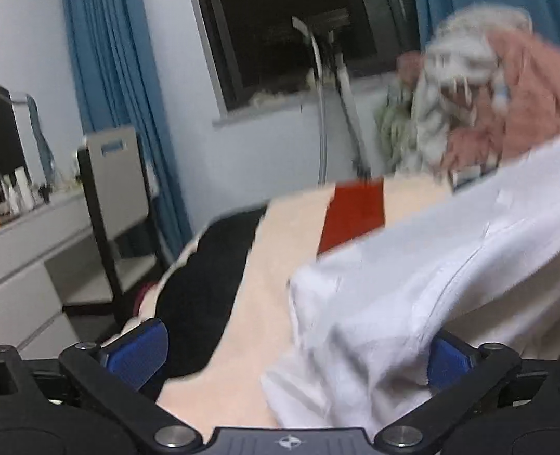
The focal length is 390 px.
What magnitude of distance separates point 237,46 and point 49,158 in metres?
1.09

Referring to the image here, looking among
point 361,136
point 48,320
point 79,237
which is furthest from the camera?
point 361,136

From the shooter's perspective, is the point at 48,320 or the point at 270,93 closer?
the point at 48,320

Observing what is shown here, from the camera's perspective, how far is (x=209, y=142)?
1876 millimetres

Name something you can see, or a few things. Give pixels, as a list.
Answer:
- white garment (469, 263)

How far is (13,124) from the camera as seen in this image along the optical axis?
133.5cm

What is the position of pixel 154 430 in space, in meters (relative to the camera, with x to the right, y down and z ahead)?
(-0.024, 0.038, 0.063)

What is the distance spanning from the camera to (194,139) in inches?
74.32

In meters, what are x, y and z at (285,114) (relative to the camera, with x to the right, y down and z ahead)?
(0.025, -0.528, 1.773)

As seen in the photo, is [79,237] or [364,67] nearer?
[79,237]

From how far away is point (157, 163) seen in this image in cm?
185.9

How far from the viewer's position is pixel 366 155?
1694mm

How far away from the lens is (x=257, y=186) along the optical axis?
185.8 cm

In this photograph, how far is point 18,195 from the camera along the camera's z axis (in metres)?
1.30

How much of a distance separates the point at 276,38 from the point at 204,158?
710 mm

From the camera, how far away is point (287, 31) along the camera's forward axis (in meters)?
1.79

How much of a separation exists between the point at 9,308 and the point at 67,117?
1.19 metres

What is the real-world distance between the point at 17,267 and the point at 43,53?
120.6cm
